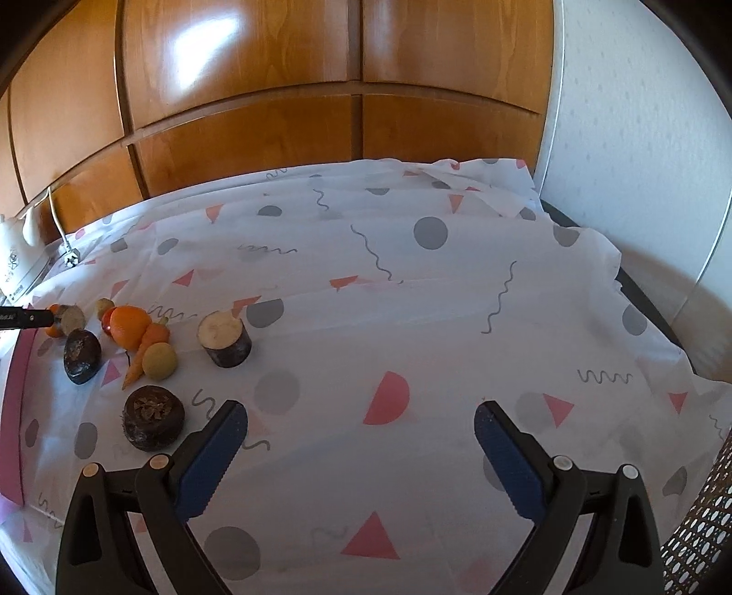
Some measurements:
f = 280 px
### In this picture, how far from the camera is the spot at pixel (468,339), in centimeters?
19.2 cm

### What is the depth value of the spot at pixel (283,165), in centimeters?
40.1 cm

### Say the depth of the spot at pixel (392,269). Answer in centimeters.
24.9 cm

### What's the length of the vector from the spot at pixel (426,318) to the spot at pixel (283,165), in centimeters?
36.4 cm

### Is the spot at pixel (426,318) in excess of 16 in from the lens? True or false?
False

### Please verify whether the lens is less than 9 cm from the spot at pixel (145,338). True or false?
False

